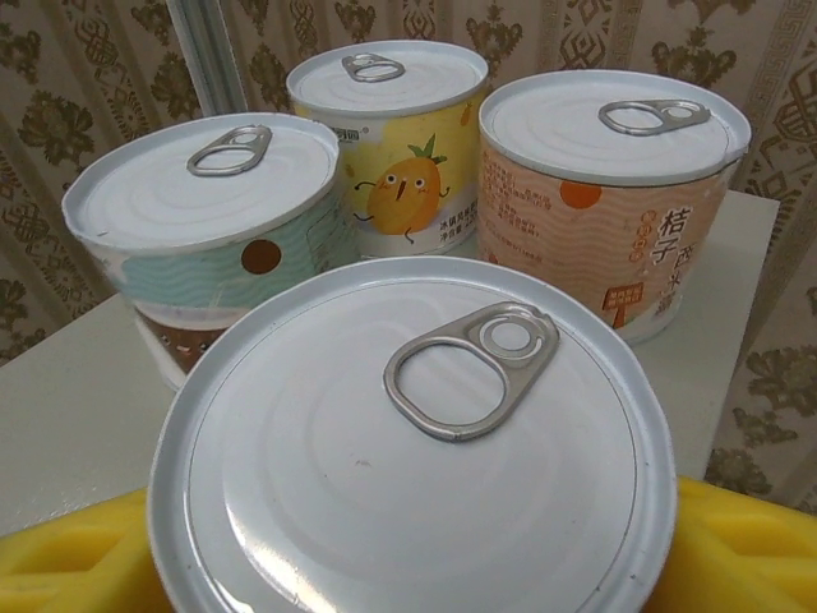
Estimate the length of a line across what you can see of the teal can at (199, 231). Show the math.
Real size ≈ 7.1 cm
Endpoints: (115, 287), (336, 143)
Size in pixels = sqrt((336 - 115)^2 + (287 - 143)^2) = 264 px
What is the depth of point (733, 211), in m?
0.21
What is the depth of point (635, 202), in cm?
12.4
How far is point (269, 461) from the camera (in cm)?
7.2
